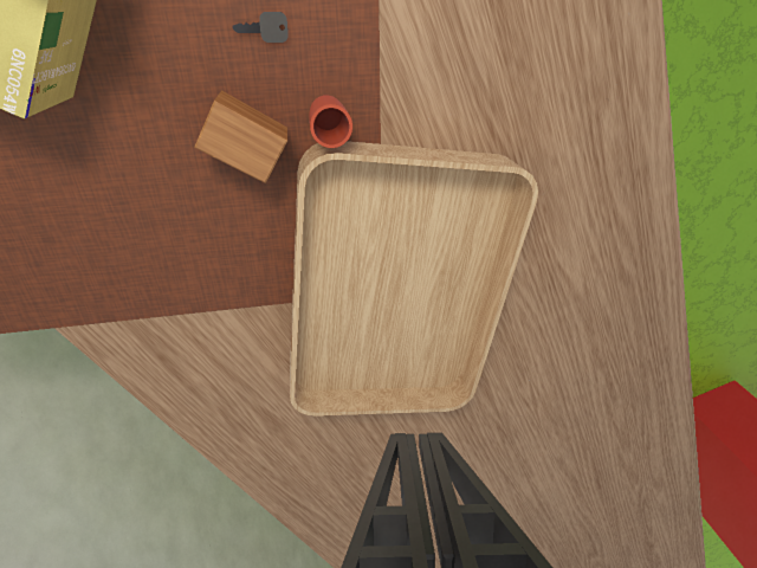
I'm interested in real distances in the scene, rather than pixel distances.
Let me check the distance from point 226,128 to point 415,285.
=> 0.233 m.
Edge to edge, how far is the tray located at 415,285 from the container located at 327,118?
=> 0.006 m.
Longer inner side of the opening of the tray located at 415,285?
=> 0.273 m.
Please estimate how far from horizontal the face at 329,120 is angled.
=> 0°.
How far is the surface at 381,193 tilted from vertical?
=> 90°.
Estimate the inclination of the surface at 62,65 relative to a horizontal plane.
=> 90°.
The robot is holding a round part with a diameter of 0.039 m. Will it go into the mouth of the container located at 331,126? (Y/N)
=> N.
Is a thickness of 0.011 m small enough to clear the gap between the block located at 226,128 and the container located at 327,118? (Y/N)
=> Y.
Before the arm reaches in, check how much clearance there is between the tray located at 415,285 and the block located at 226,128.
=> 0.021 m.
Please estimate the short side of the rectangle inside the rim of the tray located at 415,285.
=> 0.195 m.
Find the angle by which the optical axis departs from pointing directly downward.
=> 33°.
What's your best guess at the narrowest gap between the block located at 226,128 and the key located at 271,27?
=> 0.042 m.
